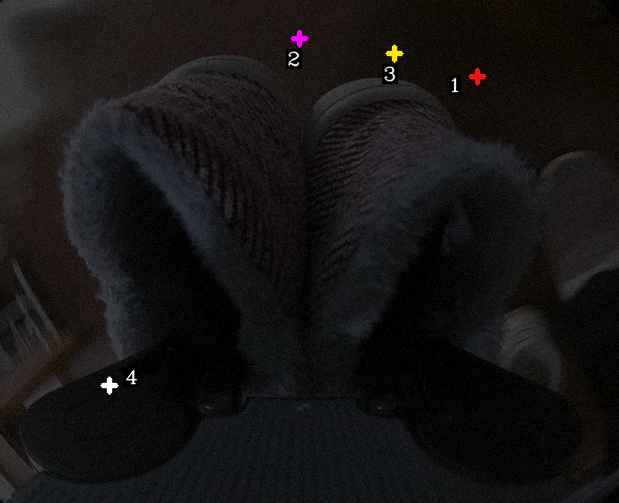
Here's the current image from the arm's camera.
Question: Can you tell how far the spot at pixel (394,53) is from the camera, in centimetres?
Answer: roughly 22.2 centimeters

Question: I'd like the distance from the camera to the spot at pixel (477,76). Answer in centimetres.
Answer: roughly 20.5 centimeters

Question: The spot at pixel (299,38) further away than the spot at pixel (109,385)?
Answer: yep

